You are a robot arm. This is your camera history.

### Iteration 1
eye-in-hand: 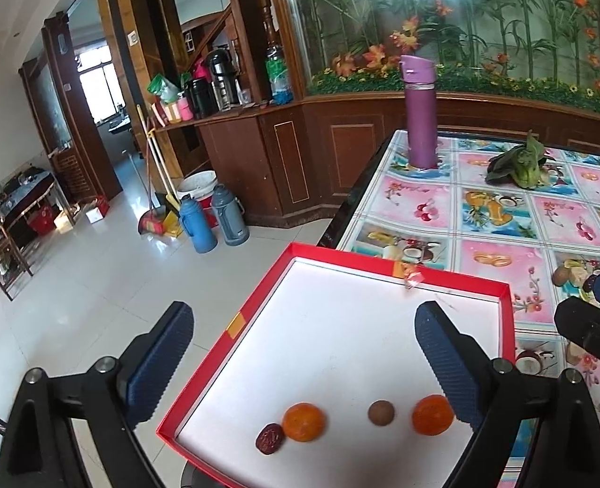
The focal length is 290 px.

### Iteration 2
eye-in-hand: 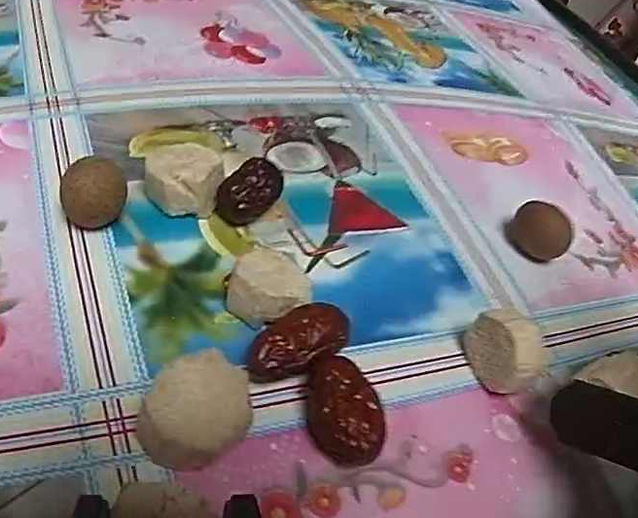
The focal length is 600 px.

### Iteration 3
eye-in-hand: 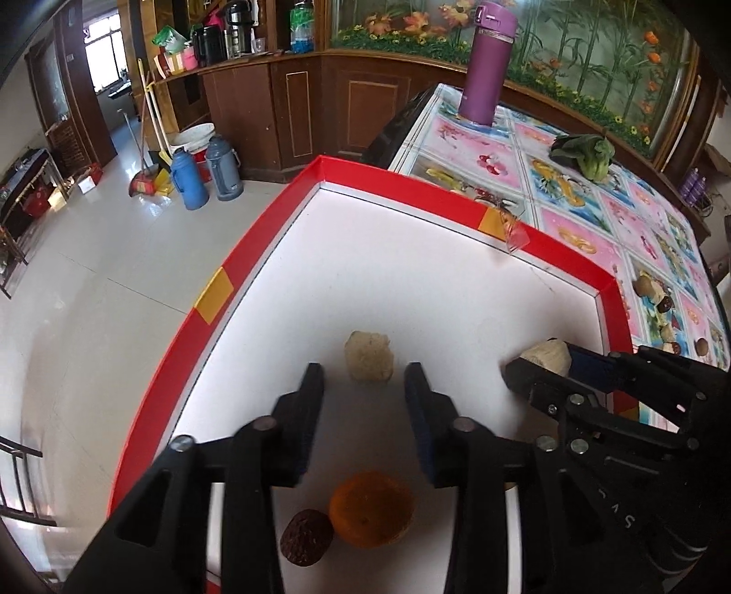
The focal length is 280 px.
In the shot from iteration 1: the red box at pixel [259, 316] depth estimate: 30.3 cm
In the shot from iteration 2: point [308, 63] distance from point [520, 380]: 19.5 cm
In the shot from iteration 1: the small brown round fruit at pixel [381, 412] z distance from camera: 18.7 cm
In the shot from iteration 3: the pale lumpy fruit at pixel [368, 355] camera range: 12.2 cm
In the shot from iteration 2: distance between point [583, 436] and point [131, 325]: 13.4 cm
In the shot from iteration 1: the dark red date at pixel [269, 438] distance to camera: 18.7 cm
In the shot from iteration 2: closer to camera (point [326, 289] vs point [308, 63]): Point [326, 289]
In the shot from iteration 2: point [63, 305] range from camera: 16.1 cm
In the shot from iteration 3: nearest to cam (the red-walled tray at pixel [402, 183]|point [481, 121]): The red-walled tray at pixel [402, 183]
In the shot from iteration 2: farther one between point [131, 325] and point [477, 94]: Point [477, 94]
